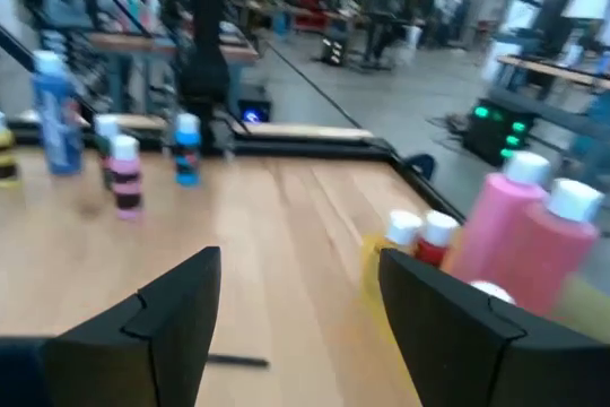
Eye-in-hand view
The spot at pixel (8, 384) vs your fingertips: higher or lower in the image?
The spot at pixel (8, 384) is lower in the image.

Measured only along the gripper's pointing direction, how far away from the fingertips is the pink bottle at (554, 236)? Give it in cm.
Around 14.9 cm to go.

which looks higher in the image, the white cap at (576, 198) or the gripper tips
The white cap at (576, 198) is higher in the image.

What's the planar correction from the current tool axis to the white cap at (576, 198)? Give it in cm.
You'd move 21.4 cm right and 3.6 cm down.

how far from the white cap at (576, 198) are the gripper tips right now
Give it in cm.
It's 26.6 cm.

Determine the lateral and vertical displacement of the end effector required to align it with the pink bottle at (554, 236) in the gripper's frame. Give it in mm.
Shift 202 mm right and 65 mm down.

